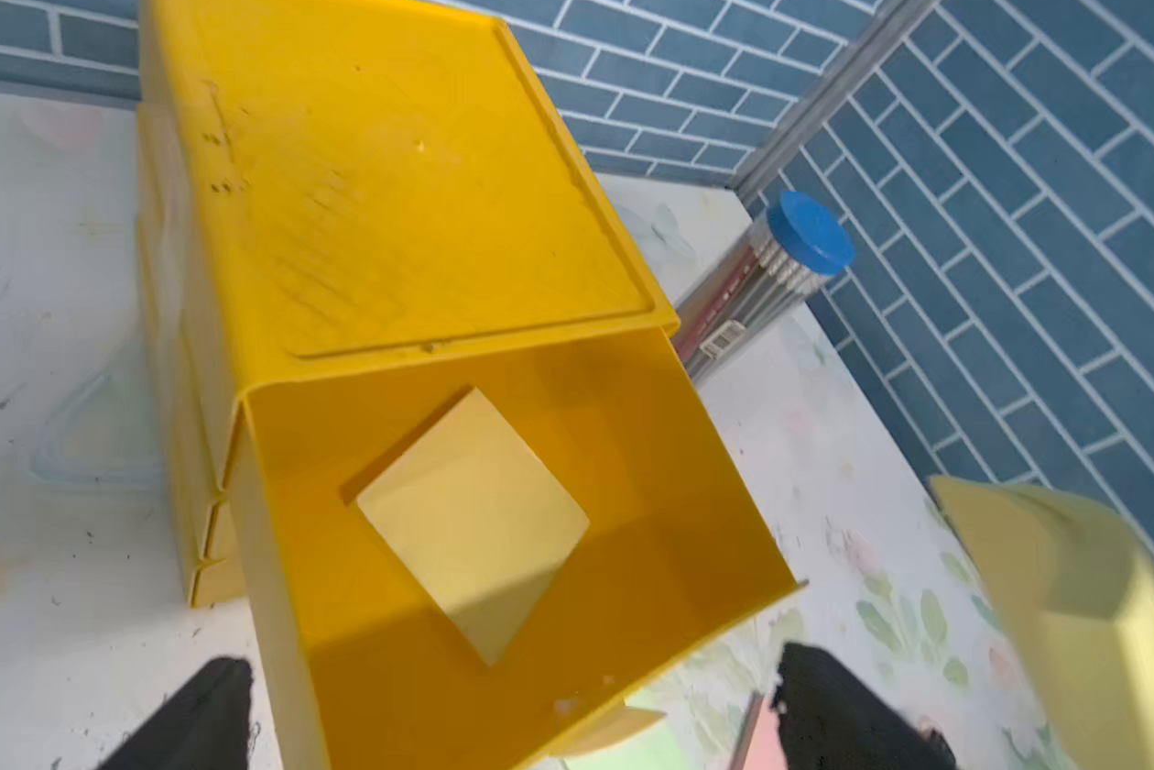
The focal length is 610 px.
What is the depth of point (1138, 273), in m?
0.582
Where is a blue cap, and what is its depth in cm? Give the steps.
Position in the image: (805, 228)
Edges: (777, 201), (843, 268)
Apparent size = √((843 - 777)² + (268 - 201)²) = 94 px
Actual size ≈ 6.4 cm
Depth = focal length · actual size / apparent size = 610 · 6.4 / 94 = 41.5 cm
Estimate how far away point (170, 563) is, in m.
0.334
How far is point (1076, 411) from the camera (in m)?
0.622
